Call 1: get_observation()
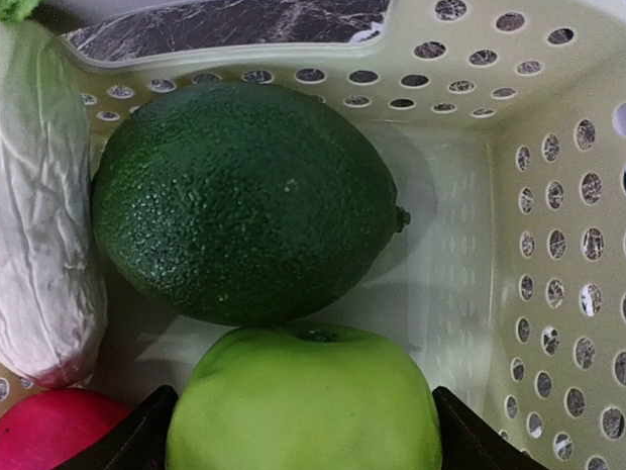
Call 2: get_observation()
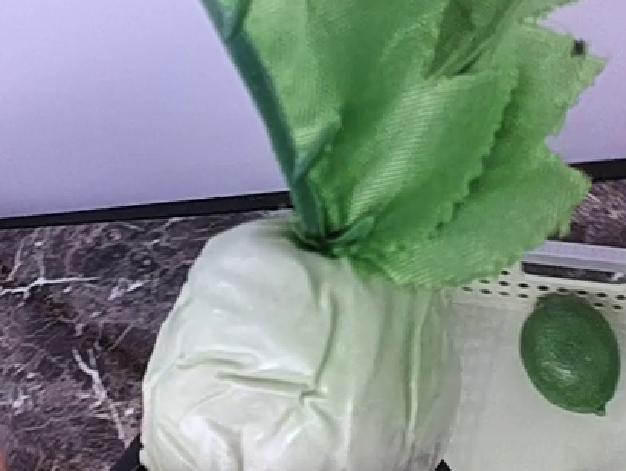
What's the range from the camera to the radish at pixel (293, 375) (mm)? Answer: From the lens, the radish at pixel (293, 375) is about 65 mm away.
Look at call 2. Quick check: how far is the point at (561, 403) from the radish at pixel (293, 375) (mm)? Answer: The vector from the point at (561, 403) to the radish at pixel (293, 375) has a length of 315 mm.
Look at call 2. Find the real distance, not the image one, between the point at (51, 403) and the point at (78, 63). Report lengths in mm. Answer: Going straight from the point at (51, 403) to the point at (78, 63) covers 349 mm.
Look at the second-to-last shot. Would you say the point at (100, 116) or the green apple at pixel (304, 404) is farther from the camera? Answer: Between the point at (100, 116) and the green apple at pixel (304, 404), the object deeper in the scene is the point at (100, 116).
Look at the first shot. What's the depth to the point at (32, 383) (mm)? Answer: The camera sees the point at (32, 383) at a depth of 102 mm.
